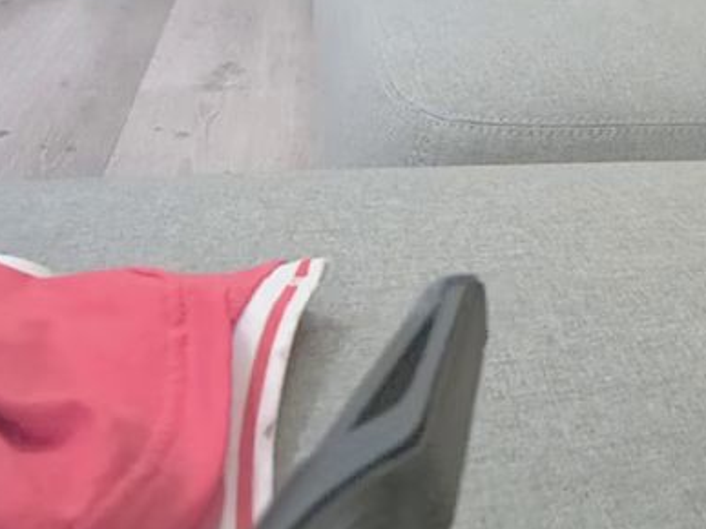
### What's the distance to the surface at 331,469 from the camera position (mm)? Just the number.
79

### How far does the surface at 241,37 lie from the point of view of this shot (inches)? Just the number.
67.8

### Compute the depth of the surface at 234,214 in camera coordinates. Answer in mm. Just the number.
367

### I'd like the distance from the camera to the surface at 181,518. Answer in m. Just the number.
0.195

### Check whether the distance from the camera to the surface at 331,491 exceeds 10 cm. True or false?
false

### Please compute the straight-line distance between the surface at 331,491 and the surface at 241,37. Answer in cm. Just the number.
170.9

